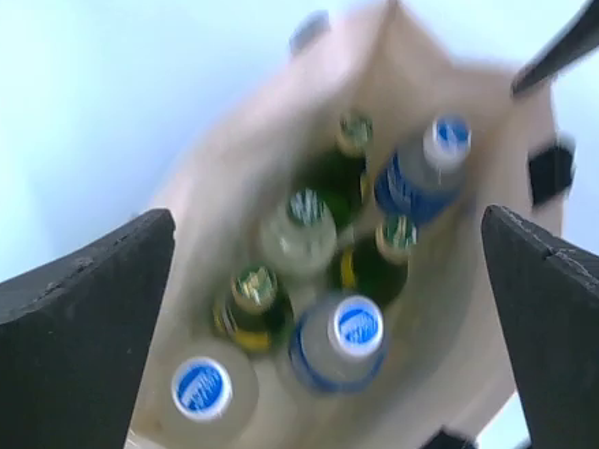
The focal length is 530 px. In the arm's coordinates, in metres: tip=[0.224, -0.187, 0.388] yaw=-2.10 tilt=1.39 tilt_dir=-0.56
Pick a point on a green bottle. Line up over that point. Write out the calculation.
Green bottle: pixel (370, 268)
Spot straight below the gripper: (271, 378)
Offset right in the image ≈ 0.067 m
Offset up in the image ≈ 0.067 m
Image right, in the arm's axes = (cos(yaw), sin(yaw)) = (cos(-2.10), sin(-2.10)) = (-0.505, -0.863)
Image up, in the arm's axes = (-sin(yaw), cos(yaw)) = (0.863, -0.505)
Move = offset right × image right + offset up × image up = 0.067 × (-0.505, -0.863) + 0.067 × (0.863, -0.505) = (0.024, -0.092) m
New position = tip + move = (0.224, -0.187) + (0.024, -0.092) = (0.248, -0.279) m
Length of the move = √(0.024² + (-0.092)²) = 0.095 m
Lined up already (within 0.02 m)? 0.095 ≥ 0.02, so no
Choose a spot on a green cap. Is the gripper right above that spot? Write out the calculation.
Green cap: pixel (306, 209)
Spot straight below the gripper: (271, 378)
Offset right in the image ≈ 0.014 m
Offset up in the image ≈ 0.095 m
Image right, in the arm's axes = (cos(yaw), sin(yaw)) = (cos(-2.10), sin(-2.10)) = (-0.505, -0.863)
Image up, in the arm's axes = (-sin(yaw), cos(yaw)) = (0.863, -0.505)
Move = offset right × image right + offset up × image up = 0.014 × (-0.505, -0.863) + 0.095 × (0.863, -0.505) = (0.075, -0.060) m
New position = tip + move = (0.224, -0.187) + (0.075, -0.060) = (0.299, -0.247) m
Length of the move = √(0.075² + (-0.060)²) = 0.096 m
Lined up (within 0.02 m)? 0.096 ≥ 0.02, so no
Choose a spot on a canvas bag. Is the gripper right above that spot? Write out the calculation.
Canvas bag: pixel (375, 62)
Spot straight below the gripper: (271, 378)
Offset right in the image ≈ 0.063 m
Offset up in the image ≈ 0.206 m
Image right, in the arm's axes = (cos(yaw), sin(yaw)) = (cos(-2.10), sin(-2.10)) = (-0.505, -0.863)
Image up, in the arm's axes = (-sin(yaw), cos(yaw)) = (0.863, -0.505)
Move = offset right × image right + offset up × image up = 0.063 × (-0.505, -0.863) + 0.206 × (0.863, -0.505) = (0.146, -0.158) m
New position = tip + move = (0.224, -0.187) + (0.146, -0.158) = (0.370, -0.345) m
Length of the move = √(0.146² + (-0.158)²) = 0.215 m
Lined up (within 0.02 m)? 0.215 ≥ 0.02, so no
